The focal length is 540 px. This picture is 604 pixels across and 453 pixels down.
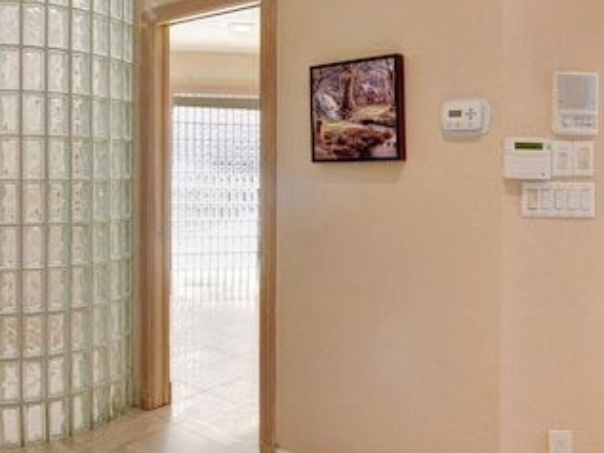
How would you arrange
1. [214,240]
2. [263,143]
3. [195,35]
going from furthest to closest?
1. [214,240]
2. [195,35]
3. [263,143]

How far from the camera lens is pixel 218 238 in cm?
611

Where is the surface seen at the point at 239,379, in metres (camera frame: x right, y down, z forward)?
(-0.41, 0.95, 3.50)

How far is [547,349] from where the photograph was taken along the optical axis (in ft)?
6.69

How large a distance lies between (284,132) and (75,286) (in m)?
1.29

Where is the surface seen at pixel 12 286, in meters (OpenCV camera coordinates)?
(-1.37, 0.28, 2.47)

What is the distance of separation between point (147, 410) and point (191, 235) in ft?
10.4

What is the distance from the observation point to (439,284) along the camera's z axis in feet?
6.85

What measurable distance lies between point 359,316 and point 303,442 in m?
0.64

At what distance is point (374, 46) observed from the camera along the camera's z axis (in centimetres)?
212

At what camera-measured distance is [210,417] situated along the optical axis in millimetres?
2975

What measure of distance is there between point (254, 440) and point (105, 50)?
2087 mm

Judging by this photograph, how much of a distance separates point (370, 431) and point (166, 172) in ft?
5.37

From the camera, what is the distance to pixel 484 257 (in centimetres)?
199

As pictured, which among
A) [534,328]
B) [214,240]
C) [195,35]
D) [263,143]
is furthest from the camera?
[214,240]

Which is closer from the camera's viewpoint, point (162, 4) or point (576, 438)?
point (576, 438)

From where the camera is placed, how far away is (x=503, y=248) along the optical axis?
196cm

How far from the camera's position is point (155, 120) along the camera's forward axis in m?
2.85

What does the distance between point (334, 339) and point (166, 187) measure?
1.26m

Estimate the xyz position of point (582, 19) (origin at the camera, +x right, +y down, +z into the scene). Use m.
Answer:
(0.96, -0.72, 1.93)

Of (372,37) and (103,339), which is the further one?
(103,339)

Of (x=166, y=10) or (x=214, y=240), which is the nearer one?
(x=166, y=10)

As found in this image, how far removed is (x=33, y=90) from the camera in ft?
7.88
